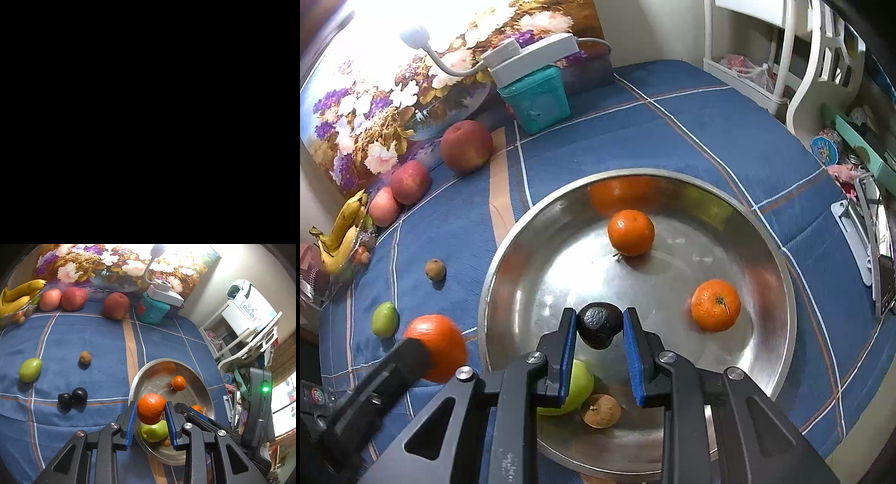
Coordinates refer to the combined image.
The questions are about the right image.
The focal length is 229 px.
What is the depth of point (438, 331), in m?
0.088
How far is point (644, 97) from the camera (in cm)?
27.9
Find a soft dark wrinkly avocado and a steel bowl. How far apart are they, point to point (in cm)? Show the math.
Soft dark wrinkly avocado: pixel (599, 325), depth ~ 11.7 cm
Steel bowl: pixel (780, 298), depth ~ 12.3 cm
Gap across the image ~ 13.0 cm
Depth gap = 12.3 - 11.7 = 0.6 cm
Straight-line distance = sqrt(gap across the image**2 + depth gap**2) = sqrt(13.0**2 + 0.6**2) = 13.0 cm
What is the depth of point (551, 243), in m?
0.193
